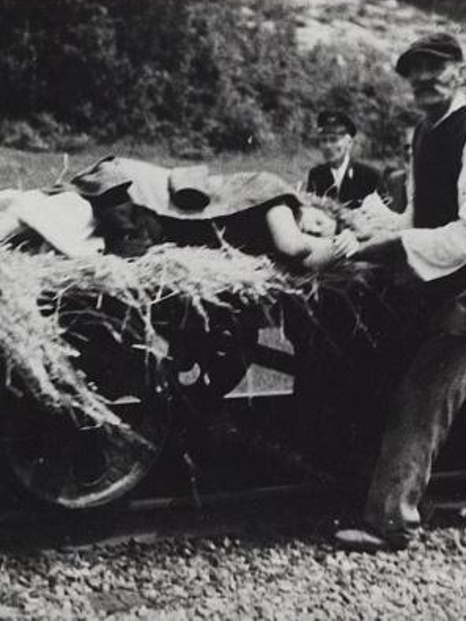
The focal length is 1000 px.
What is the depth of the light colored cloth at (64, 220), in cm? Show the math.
Endpoints: (30, 191), (101, 250)
Actual size ~ 37.3 cm
Size in pixels = sqrt((101 - 30)**2 + (250 - 191)**2) = 92 px
Depth = focal length * actual size / size in pixels = 1000 * 37.3 / 92 = 405.4 cm
